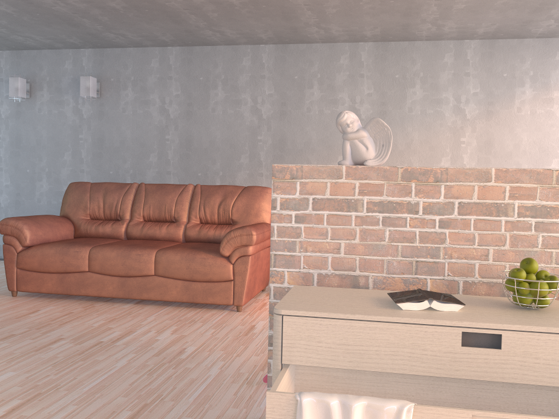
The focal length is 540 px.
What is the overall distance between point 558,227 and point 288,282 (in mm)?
977

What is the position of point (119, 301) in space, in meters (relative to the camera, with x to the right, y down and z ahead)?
(-1.30, 0.75, 4.39)

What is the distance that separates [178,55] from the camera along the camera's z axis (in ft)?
19.4

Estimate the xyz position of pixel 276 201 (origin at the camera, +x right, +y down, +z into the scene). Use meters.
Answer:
(-0.01, -0.03, 2.04)

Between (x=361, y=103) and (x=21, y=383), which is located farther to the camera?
(x=361, y=103)

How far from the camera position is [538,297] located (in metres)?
1.59

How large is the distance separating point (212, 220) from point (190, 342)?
1.70m

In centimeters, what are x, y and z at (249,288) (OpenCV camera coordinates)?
(-23, 61, 416)

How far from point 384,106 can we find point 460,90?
0.77 m

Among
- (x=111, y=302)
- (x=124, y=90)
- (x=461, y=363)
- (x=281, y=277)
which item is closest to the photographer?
(x=461, y=363)

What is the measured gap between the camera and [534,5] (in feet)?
14.0

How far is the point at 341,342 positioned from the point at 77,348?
7.00ft

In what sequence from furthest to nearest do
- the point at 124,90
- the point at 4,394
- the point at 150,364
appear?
1. the point at 124,90
2. the point at 150,364
3. the point at 4,394

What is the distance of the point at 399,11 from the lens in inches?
178

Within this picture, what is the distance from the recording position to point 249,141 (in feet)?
19.0

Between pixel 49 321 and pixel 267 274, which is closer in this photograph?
pixel 49 321

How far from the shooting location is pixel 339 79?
220 inches

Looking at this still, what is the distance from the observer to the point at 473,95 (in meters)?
5.33

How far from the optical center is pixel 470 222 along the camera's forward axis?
6.24ft

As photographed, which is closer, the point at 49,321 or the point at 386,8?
the point at 49,321

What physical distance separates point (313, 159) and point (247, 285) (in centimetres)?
202

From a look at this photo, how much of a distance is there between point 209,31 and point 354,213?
388cm

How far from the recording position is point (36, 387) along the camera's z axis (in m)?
2.55
